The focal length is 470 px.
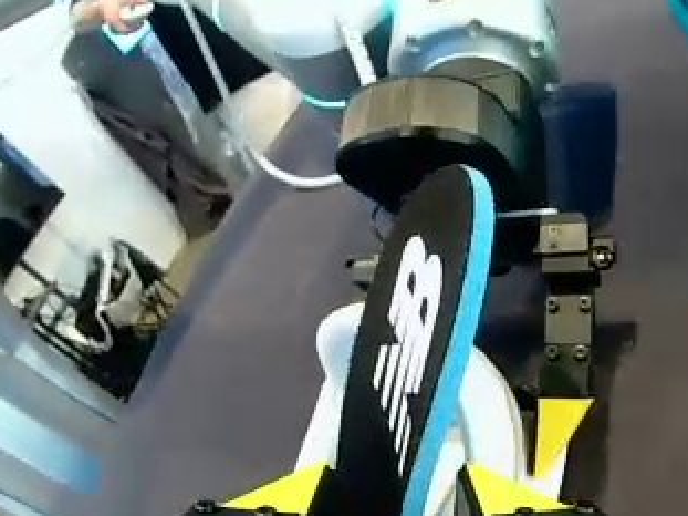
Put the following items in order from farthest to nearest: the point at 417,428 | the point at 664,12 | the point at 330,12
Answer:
the point at 664,12
the point at 330,12
the point at 417,428

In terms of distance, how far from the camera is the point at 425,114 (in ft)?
0.511

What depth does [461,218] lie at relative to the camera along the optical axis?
0.346ft

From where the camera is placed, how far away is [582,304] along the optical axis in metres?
0.173

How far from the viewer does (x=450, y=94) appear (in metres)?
0.158

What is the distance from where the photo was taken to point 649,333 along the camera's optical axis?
198mm

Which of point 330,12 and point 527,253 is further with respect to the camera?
point 330,12

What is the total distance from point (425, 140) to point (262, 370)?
0.279 m

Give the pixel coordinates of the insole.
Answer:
(401,370)

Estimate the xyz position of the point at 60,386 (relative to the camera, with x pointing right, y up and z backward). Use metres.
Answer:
(-0.534, -0.223, -0.728)

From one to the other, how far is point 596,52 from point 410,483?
47.4 centimetres

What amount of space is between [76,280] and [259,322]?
8.803ft

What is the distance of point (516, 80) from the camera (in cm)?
19.5

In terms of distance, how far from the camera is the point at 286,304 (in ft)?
1.388

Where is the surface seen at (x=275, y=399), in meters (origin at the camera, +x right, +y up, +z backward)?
(-0.054, -0.108, -0.346)

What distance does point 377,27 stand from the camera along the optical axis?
28.5 cm

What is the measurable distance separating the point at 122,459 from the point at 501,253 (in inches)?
17.89

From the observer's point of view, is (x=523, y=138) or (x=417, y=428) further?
(x=523, y=138)
